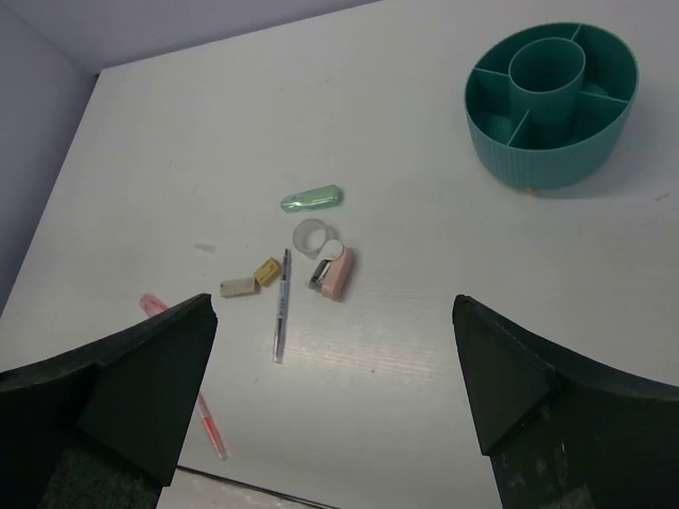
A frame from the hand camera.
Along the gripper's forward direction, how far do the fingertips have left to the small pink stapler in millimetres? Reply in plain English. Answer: The small pink stapler is 207 mm ahead.
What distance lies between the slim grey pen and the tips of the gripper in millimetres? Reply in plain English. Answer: Something like 379 mm.
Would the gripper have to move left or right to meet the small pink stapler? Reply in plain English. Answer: From what I can see, left.
